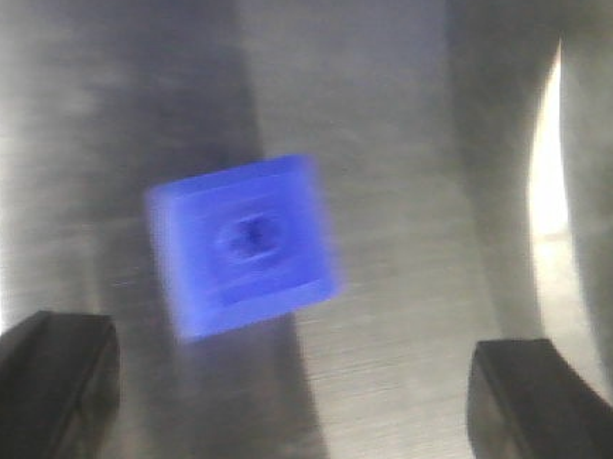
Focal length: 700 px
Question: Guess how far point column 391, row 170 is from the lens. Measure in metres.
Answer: 0.281m

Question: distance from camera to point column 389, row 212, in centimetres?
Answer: 27.8cm

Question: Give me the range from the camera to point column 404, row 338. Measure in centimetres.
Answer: 27.0cm

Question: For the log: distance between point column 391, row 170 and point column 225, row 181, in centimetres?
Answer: 8.5cm

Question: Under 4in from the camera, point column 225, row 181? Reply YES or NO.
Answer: NO

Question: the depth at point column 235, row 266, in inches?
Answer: 8.9in

